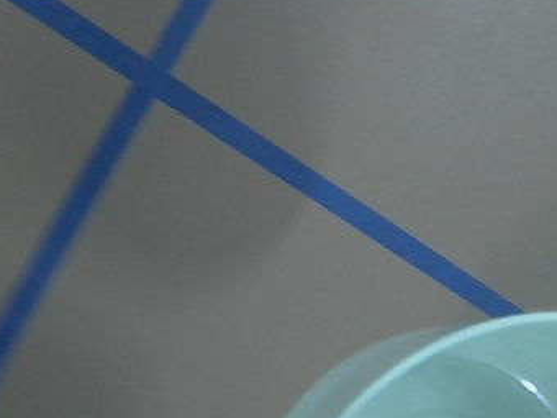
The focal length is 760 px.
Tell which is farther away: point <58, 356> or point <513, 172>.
point <513, 172>
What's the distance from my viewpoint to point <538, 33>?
approx. 0.316 m
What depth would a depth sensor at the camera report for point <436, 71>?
approx. 0.302 m
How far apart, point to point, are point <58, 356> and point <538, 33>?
approx. 0.224 m
